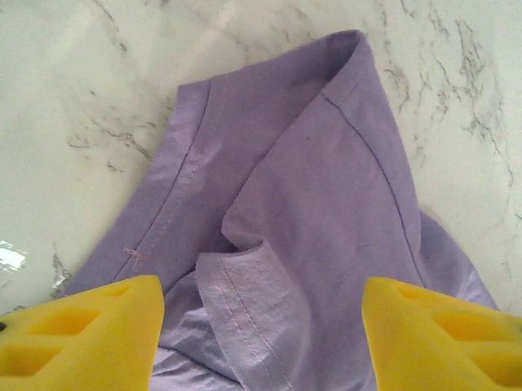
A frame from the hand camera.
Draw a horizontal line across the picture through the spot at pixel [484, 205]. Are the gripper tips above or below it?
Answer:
The gripper tips appear below the spot at pixel [484, 205] in the picture.
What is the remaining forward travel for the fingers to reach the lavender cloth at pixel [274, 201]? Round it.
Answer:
Estimated 6cm.
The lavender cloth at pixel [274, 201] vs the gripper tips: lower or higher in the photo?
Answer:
The lavender cloth at pixel [274, 201] is higher in the photo.
